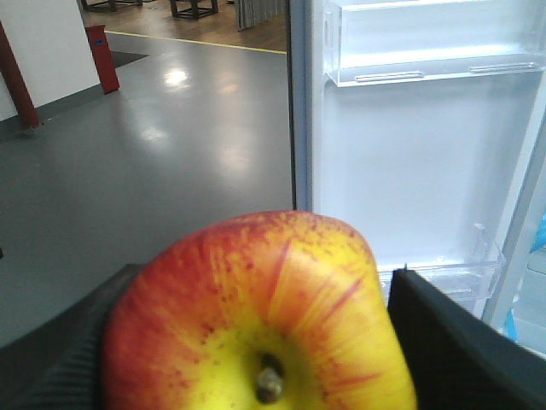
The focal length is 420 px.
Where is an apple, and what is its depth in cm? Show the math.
Location: (260, 312)
Opposite edges: (113, 310), (386, 310)
Size in the image = 386 − 113 = 273 px
Real size ≈ 5.7 cm
Depth = focal length × real size / size in the image = 420 × 5.7 / 273 = 8.8 cm
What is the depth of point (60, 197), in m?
2.41
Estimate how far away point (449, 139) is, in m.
0.63
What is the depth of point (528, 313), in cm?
109.4
